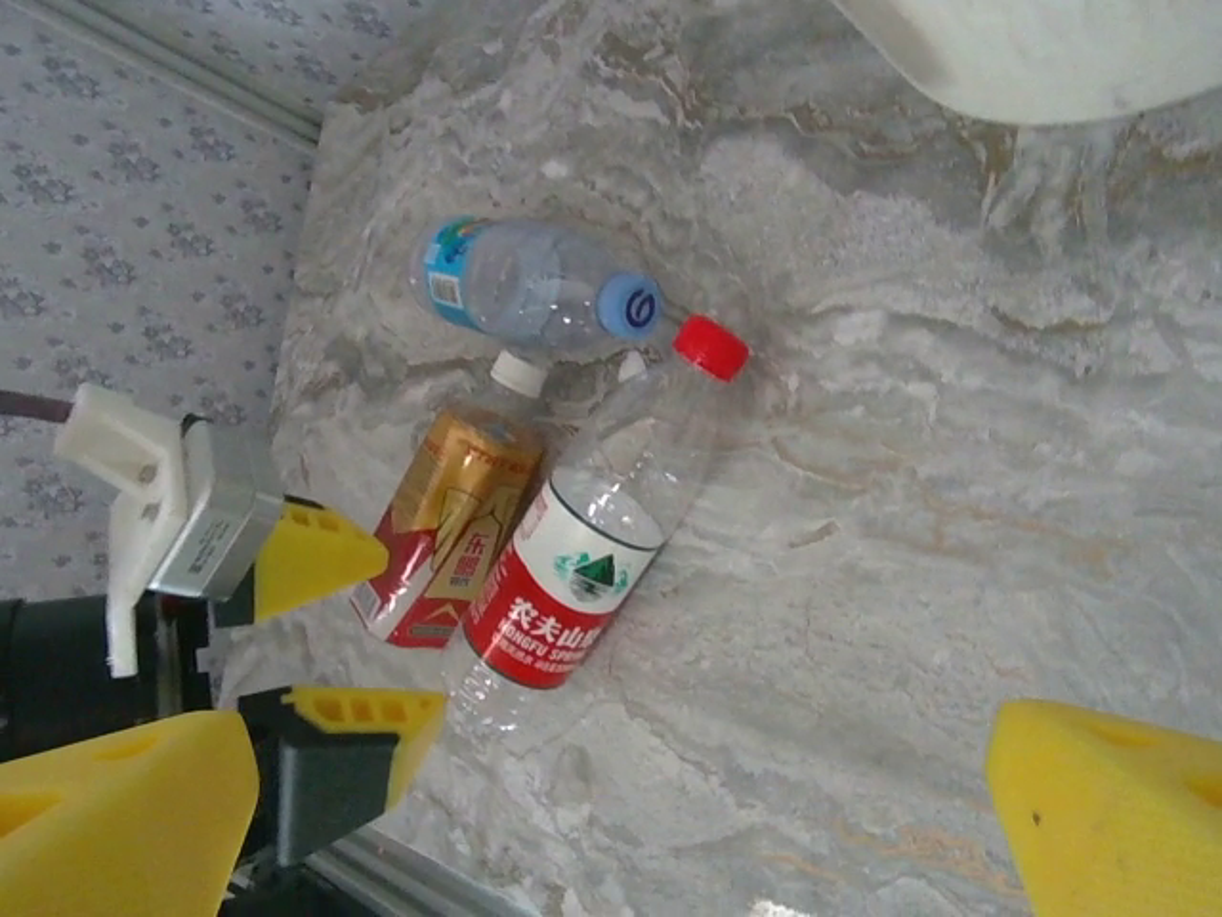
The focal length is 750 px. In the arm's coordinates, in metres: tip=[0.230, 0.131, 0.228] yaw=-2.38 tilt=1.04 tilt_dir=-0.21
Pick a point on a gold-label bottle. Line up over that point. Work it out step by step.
Gold-label bottle: pixel (449, 526)
Spot straight below the gripper: (1080, 727)
Offset right in the image ≈ -0.277 m
Offset up in the image ≈ 0.112 m
Image right, in the arm's axes = (cos(yaw), sin(yaw)) = (cos(-2.38), sin(-2.38)) = (-0.724, -0.690)
Image up, in the arm's axes = (-sin(yaw), cos(yaw)) = (0.690, -0.724)
Move = offset right * image right + offset up * image up = -0.277 * (-0.724, -0.690) + 0.112 * (0.690, -0.724) = (0.278, 0.110) m
New position = tip + move = (0.230, 0.131) + (0.278, 0.110) = (0.508, 0.241) m
Length of the move = sqrt(0.278^2 + 0.110^2) = 0.299 m
Lined up to begin with (within 0.02 m)? 0.299 >= 0.02, so no
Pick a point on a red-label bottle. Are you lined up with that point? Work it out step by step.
Red-label bottle: pixel (575, 583)
Spot straight below the gripper: (1080, 727)
Offset right in the image ≈ -0.178 m
Offset up in the image ≈ 0.066 m
Image right, in the arm's axes = (cos(yaw), sin(yaw)) = (cos(-2.38), sin(-2.38)) = (-0.724, -0.690)
Image up, in the arm's axes = (-sin(yaw), cos(yaw)) = (0.690, -0.724)
Move = offset right * image right + offset up * image up = -0.178 * (-0.724, -0.690) + 0.066 * (0.690, -0.724) = (0.174, 0.075) m
New position = tip + move = (0.230, 0.131) + (0.174, 0.075) = (0.404, 0.206) m
Length of the move = sqrt(0.174^2 + 0.075^2) = 0.189 m
Lined up (within 0.02 m)? 0.189 >= 0.02, so no
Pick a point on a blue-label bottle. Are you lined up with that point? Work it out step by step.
Blue-label bottle: pixel (526, 287)
Spot straight below the gripper: (1080, 727)
Offset right in the image ≈ -0.206 m
Offset up in the image ≈ 0.231 m
Image right, in the arm's axes = (cos(yaw), sin(yaw)) = (cos(-2.38), sin(-2.38)) = (-0.724, -0.690)
Image up, in the arm's axes = (-sin(yaw), cos(yaw)) = (0.690, -0.724)
Move = offset right * image right + offset up * image up = -0.206 * (-0.724, -0.690) + 0.231 * (0.690, -0.724) = (0.309, -0.025) m
New position = tip + move = (0.230, 0.131) + (0.309, -0.025) = (0.539, 0.106) m
Length of the move = sqrt(0.309^2 + (-0.025)^2) = 0.310 m
Lined up (within 0.02 m)? 0.310 >= 0.02, so no
